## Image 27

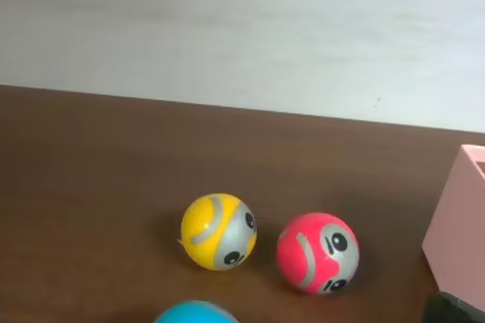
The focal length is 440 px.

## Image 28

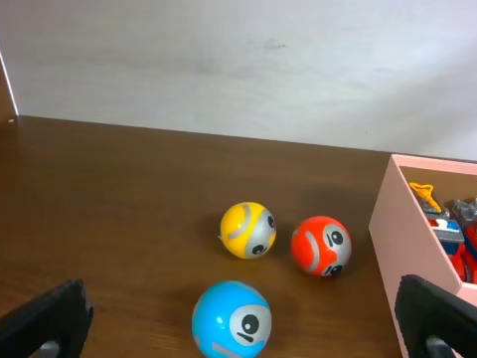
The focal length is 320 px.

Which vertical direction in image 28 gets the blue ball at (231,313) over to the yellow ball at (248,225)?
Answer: Up
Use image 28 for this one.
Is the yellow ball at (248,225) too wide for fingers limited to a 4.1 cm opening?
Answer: Yes
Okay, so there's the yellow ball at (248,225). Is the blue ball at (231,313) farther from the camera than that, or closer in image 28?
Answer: Closer
